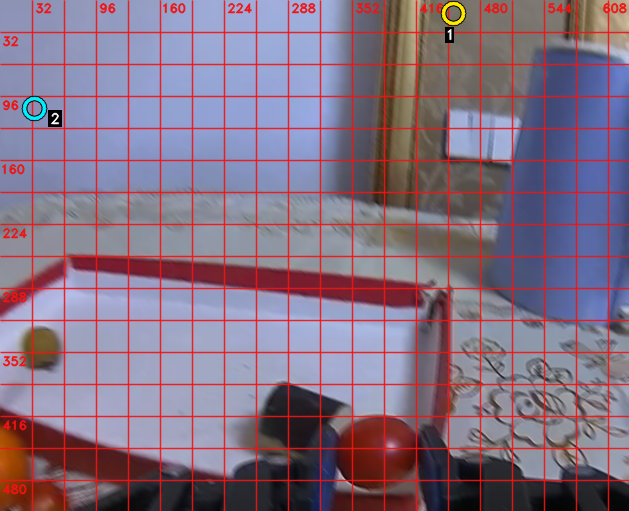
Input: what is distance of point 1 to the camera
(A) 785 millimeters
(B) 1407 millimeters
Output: (A) 785 millimeters
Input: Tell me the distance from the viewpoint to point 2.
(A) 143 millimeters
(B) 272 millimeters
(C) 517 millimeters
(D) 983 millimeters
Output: (D) 983 millimeters
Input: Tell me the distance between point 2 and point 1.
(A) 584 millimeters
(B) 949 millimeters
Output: (B) 949 millimeters
